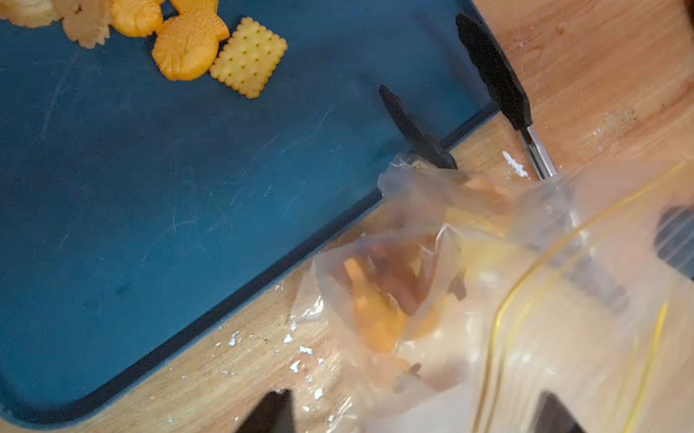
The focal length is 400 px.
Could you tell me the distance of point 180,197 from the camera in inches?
10.58

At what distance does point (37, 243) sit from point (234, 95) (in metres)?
0.133

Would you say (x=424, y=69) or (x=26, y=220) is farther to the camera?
(x=424, y=69)

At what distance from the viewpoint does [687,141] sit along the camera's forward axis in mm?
339

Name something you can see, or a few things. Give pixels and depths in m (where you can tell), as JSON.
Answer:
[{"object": "clear resealable bag", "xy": [503, 313]}, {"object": "blue tray", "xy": [26, 188], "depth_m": 0.259}]

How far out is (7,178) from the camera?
258mm

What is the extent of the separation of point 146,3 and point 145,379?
0.210 metres

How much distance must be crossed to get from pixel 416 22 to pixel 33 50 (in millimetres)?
249

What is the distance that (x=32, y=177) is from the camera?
26.0 centimetres

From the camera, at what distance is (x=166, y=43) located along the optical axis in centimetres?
26.2

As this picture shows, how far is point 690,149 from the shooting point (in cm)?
33.8

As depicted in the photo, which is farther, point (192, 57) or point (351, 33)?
point (351, 33)

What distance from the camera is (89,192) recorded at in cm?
26.2

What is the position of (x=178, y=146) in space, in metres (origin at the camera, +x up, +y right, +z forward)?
(0.043, -0.103, 0.271)

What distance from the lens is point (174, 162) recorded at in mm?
270

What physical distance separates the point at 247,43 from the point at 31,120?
0.422 feet

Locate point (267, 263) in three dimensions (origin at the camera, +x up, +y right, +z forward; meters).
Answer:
(-0.028, -0.048, 0.272)

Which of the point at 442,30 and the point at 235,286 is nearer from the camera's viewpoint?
the point at 235,286
